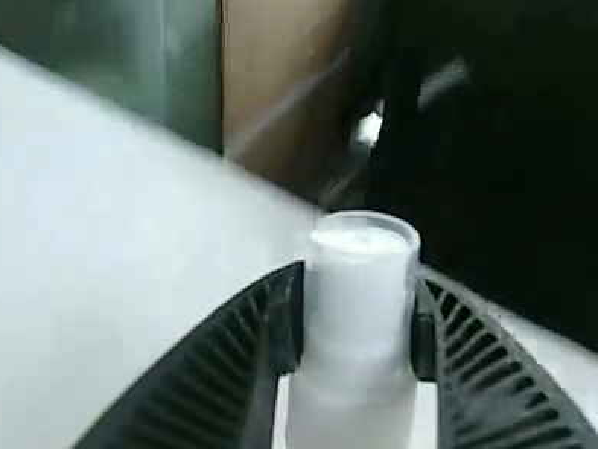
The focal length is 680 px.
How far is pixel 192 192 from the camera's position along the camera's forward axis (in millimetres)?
543

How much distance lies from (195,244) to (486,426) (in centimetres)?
42.0

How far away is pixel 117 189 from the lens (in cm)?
53.6

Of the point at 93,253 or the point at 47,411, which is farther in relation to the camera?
the point at 93,253

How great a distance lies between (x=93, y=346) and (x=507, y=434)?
37.5 cm

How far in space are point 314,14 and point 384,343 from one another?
129.3 centimetres

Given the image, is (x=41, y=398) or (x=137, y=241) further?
(x=137, y=241)

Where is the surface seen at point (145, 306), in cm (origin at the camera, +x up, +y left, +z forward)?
(-5.3, 9.8, 45.8)

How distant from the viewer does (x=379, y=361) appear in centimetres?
13.8

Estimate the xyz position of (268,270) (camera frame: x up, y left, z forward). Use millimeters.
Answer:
(-32, 21, 493)

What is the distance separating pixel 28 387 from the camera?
1.346ft

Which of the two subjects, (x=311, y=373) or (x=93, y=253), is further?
(x=93, y=253)

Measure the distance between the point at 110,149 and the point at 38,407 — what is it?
231 millimetres

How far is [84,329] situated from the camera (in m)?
0.442

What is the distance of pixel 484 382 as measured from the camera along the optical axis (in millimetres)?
107

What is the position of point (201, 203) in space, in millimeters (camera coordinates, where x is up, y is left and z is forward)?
(16, 73, 535)

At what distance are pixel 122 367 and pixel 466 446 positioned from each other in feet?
1.182

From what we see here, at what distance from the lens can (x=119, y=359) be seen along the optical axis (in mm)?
429

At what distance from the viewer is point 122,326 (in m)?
0.445

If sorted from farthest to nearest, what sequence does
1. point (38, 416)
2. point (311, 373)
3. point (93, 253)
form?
point (93, 253) > point (38, 416) > point (311, 373)

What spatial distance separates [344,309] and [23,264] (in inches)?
15.26

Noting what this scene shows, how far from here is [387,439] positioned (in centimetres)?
14.6

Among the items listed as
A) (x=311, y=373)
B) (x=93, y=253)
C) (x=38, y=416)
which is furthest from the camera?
(x=93, y=253)
